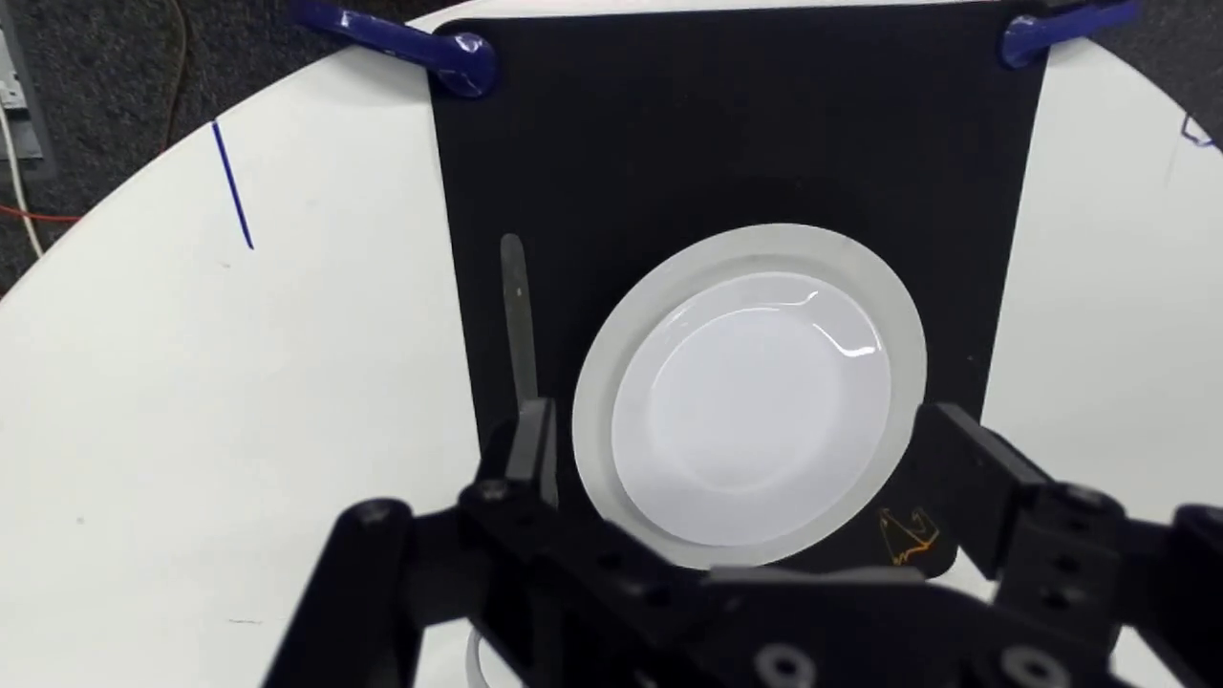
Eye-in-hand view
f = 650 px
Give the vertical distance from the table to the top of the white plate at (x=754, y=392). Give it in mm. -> About 28mm.
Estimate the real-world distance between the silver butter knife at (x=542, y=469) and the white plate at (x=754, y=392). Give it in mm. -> About 320mm.
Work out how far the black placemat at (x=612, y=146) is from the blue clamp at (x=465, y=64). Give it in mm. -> About 90mm.
